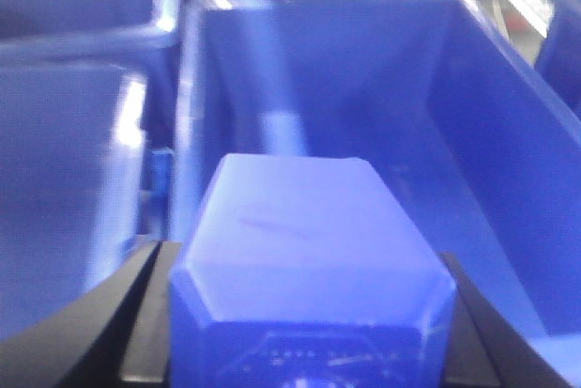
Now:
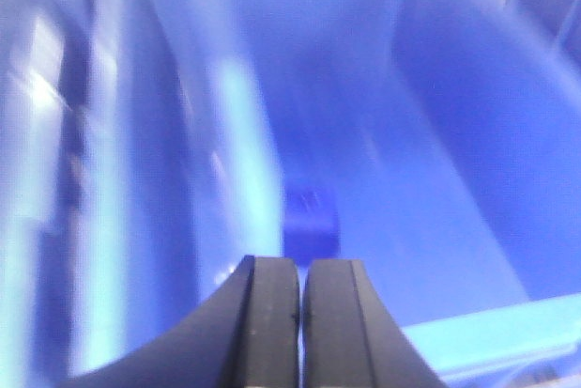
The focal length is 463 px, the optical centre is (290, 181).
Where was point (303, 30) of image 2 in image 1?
[346, 82]
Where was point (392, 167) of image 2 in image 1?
[425, 210]
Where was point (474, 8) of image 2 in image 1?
[503, 74]
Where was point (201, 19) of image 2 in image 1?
[257, 71]
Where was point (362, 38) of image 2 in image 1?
[399, 89]
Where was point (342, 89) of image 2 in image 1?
[379, 135]
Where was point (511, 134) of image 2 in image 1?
[534, 188]
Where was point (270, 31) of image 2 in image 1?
[317, 82]
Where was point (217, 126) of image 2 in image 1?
hidden
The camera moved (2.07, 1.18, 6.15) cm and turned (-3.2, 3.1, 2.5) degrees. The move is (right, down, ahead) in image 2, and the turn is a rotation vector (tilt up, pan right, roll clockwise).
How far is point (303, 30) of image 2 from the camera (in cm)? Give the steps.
Same point in image 1: (346, 82)
Lens distortion: small
Without the rotation = (346, 82) rotated by (3.2, -3.1, -2.5) degrees = (316, 53)
Parallax in y = 53 − 30 = 23 px
Pixels from centre = 53 − 181 = -128 px
Depth = (focal length × move down − pixels from centre × move ahead) / parallax = (463 × 1.18 − (-128) × 6.15) / 23 = (546.34 − (-787.2)) / 23 = 1333.54 / 23 = 58.0 cm
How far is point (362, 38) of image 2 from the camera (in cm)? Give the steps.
Same point in image 1: (399, 89)
Lens distortion: small
Without the rotation = (399, 89) rotated by (3.2, -3.1, -2.5) degrees = (369, 59)
Parallax in y = 59 − 38 = 21 px
Pixels from centre = 59 − 181 = -122 px
Depth = (focal length × move down − pixels from centre × move ahead) / parallax = (463 × 1.18 − (-122) × 6.15) / 21 = (546.34 − (-750.3)) / 21 = 1296.64 / 21 = 61.7 cm
